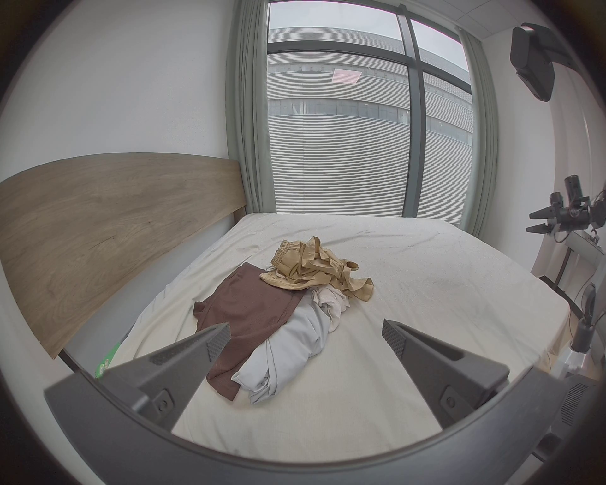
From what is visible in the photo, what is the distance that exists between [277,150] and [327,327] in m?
1.44

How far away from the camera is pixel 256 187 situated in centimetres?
132.1

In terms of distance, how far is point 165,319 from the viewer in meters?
0.34

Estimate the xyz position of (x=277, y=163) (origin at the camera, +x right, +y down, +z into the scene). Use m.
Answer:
(-0.233, -0.711, 1.381)

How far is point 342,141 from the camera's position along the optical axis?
1.31 m

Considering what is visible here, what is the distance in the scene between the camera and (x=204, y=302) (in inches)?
14.65

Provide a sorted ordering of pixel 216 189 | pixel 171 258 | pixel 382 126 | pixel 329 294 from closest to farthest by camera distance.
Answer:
pixel 329 294 → pixel 171 258 → pixel 216 189 → pixel 382 126

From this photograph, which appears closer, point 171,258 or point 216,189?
point 171,258

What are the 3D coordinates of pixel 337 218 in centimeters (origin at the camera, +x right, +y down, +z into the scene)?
(26.6, -18.7, 127.7)

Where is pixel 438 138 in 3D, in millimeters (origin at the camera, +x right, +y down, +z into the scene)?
(1310, -1007, 1131)

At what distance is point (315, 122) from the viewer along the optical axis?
1246mm

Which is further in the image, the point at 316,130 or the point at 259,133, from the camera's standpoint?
the point at 316,130

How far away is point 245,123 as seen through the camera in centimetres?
107.8

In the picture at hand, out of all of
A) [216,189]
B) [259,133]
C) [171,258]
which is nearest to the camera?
[171,258]

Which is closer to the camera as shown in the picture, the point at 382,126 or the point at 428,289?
the point at 428,289

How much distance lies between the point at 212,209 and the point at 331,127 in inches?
47.38

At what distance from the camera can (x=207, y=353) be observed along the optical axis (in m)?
0.07

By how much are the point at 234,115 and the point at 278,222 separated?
0.97m

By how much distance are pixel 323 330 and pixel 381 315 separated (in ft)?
0.60

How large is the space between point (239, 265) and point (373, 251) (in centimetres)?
61.3

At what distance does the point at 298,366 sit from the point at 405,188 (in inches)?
69.51

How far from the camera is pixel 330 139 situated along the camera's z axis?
130.1 centimetres

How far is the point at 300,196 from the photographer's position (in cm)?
148.6
